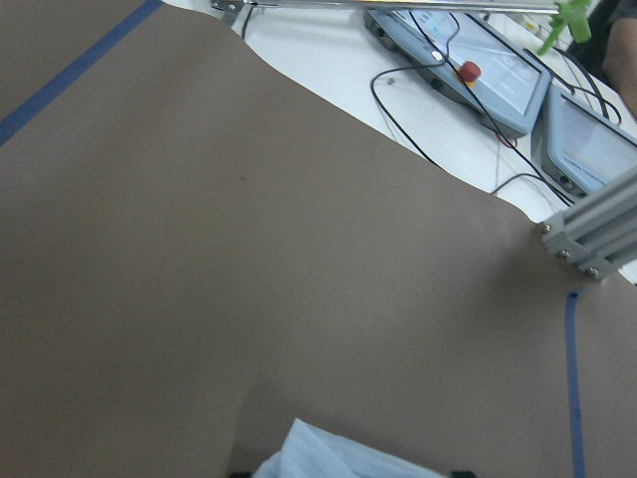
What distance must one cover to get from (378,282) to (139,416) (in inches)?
6.42

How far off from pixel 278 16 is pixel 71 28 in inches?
13.50

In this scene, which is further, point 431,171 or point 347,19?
point 347,19

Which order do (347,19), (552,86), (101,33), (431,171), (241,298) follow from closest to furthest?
1. (241,298)
2. (101,33)
3. (431,171)
4. (347,19)
5. (552,86)

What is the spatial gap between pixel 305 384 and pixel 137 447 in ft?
0.284

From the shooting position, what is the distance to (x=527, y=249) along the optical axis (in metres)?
0.390

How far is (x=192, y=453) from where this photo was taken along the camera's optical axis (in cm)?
21.0

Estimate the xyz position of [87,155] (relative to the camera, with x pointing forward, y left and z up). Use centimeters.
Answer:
(26.0, 13.0, 4.8)

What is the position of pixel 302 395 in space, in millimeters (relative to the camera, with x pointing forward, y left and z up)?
(245, 9, -82)

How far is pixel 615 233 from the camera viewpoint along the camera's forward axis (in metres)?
0.359

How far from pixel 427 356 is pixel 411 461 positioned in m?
0.065

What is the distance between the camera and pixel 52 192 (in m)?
0.241

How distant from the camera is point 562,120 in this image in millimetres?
722

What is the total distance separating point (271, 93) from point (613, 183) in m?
0.270

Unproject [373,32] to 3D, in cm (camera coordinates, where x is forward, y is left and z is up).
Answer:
(66.2, -7.8, 29.9)

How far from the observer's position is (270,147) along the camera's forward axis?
12.73 inches

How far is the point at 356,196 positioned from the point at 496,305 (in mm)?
131

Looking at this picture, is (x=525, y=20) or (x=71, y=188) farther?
(x=525, y=20)

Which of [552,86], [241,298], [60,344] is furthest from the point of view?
[552,86]

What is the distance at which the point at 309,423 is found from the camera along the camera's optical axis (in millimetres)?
239

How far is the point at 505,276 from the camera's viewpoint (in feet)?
1.187

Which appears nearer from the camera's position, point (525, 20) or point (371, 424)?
point (371, 424)

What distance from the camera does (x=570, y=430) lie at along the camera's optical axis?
31.3 centimetres
